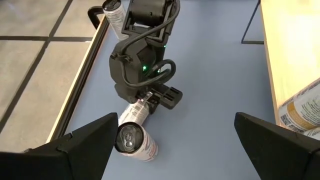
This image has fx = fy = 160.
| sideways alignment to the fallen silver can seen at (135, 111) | 0.073 metres to the left. |
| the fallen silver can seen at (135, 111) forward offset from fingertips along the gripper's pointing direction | 0.245 metres. |
